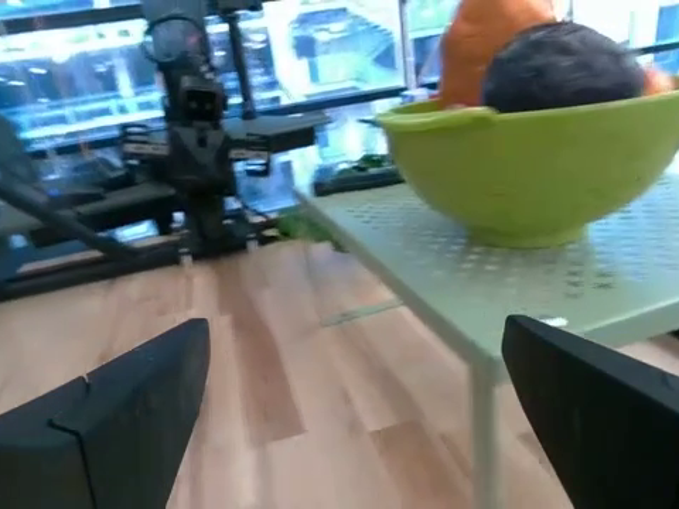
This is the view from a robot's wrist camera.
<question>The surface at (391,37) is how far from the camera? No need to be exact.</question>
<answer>389 centimetres</answer>
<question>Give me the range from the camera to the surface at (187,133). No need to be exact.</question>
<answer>53 centimetres</answer>
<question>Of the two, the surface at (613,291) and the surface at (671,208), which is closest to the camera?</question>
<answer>The surface at (613,291)</answer>
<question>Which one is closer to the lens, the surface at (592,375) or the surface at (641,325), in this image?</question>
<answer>The surface at (592,375)</answer>
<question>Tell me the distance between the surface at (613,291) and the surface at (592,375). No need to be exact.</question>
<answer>12 centimetres</answer>
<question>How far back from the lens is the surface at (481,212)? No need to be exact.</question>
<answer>22 centimetres</answer>
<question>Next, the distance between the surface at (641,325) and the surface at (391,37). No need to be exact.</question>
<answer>418 centimetres</answer>
